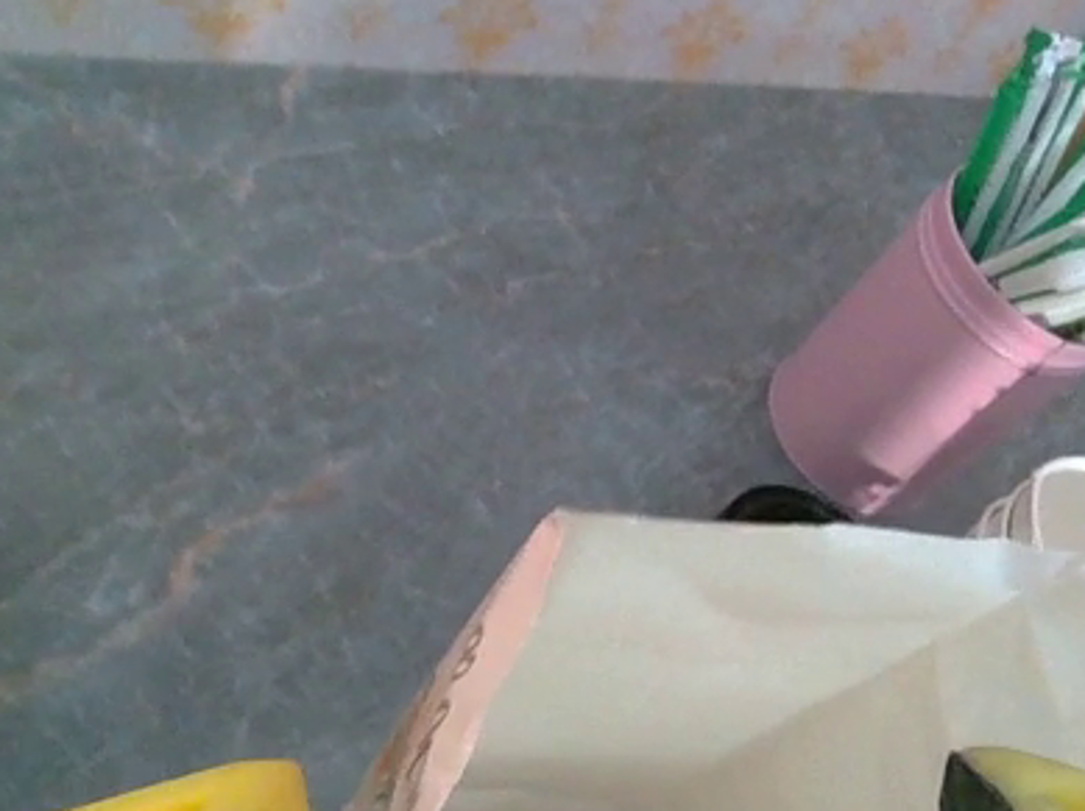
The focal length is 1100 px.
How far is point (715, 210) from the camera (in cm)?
64.9
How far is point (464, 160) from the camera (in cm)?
59.2
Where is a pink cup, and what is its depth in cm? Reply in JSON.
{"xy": [919, 372], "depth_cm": 48.7}
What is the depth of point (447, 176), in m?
0.581
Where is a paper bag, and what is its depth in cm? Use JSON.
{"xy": [679, 742], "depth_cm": 31.7}
